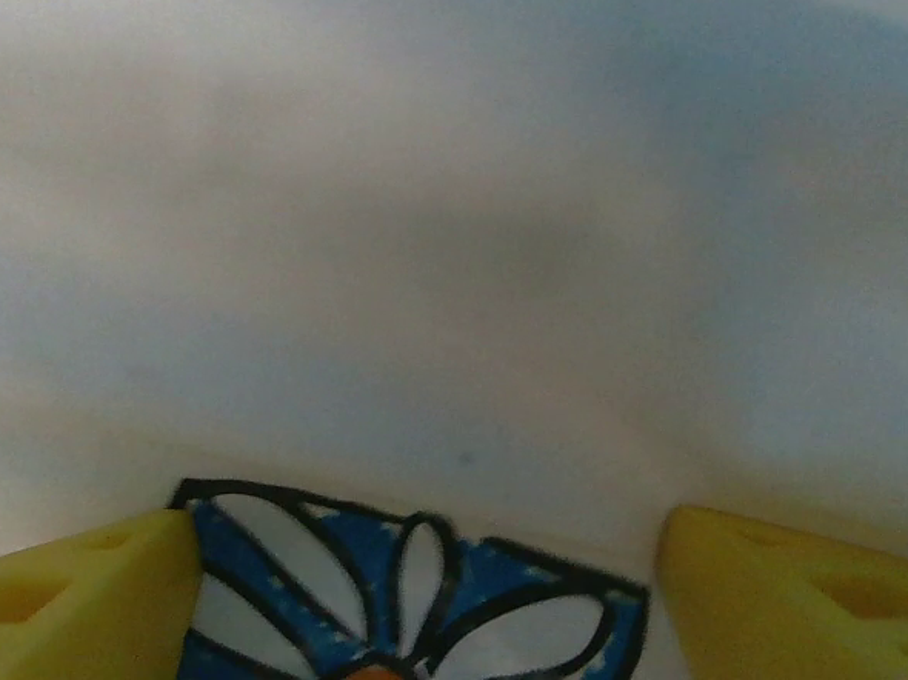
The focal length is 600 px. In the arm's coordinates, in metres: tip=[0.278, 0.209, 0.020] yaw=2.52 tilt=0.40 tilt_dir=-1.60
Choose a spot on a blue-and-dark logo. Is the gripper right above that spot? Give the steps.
Blue-and-dark logo: pixel (405, 596)
Where the gripper would land: (436, 530)
Offset right in the picture ≈ -0.005 m
Offset up in the picture ≈ -0.011 m
Picture right, in the arm's axes = (cos(yaw), sin(yaw)) = (cos(2.52), sin(2.52)) = (-0.813, 0.582)
Picture up, in the arm's axes = (-sin(yaw), cos(yaw)) = (-0.582, -0.813)
Move = offset right × picture right + offset up × picture up = -0.005 × (-0.813, 0.582) + (-0.011) × (-0.582, -0.813) = (0.010, 0.006) m
Target = tip + move = (0.278, 0.209) + (0.010, 0.006) = (0.288, 0.215) m
Length of the move = √(0.010² + 0.006²) = 0.012 m
Lined up (within 0.02 m)? 0.012 < 0.02, so yes
